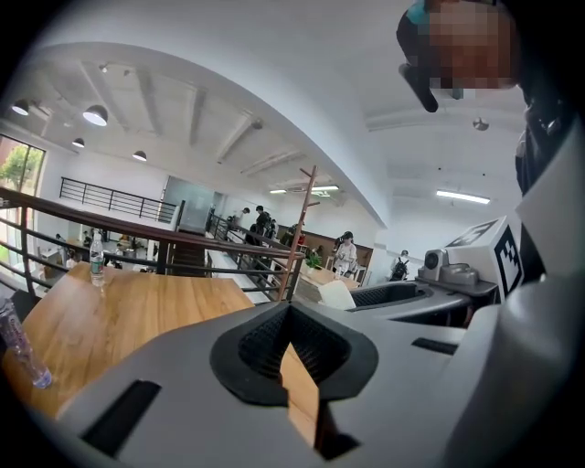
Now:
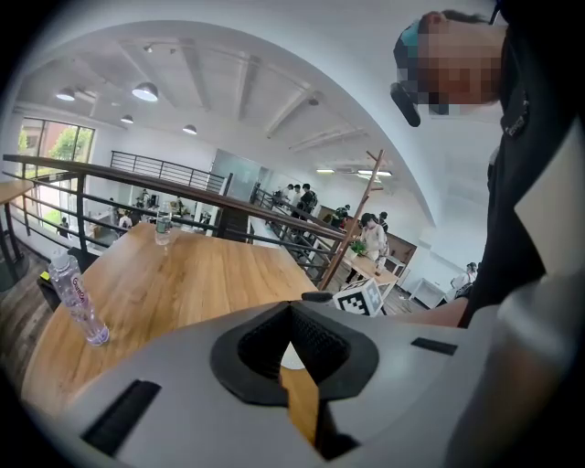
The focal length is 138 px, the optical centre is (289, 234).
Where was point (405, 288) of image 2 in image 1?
hidden
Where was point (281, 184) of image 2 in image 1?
[237, 208]
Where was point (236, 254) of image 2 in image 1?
[173, 290]
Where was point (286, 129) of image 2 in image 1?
[237, 153]
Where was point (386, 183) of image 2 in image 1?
[334, 196]
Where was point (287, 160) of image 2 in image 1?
[240, 183]
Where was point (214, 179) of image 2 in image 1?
[166, 208]
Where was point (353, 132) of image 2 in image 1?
[299, 153]
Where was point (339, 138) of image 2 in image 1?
[287, 159]
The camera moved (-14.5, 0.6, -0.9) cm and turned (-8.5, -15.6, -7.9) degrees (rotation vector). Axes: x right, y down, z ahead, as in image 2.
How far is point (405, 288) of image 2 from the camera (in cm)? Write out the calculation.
Match in image 1: hidden, so can't triangulate
Depth by eye ≈ 310.8 cm
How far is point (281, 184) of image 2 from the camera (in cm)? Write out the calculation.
Match in image 1: (237, 208)
Lens distortion: small
Corrected for the turn = (237, 208) rotated by (8.5, 15.6, 7.9) degrees = (281, 184)
Parallax in x = 281 - 281 = 0 px, too small to triangulate
Depth by eye ≈ 564.2 cm
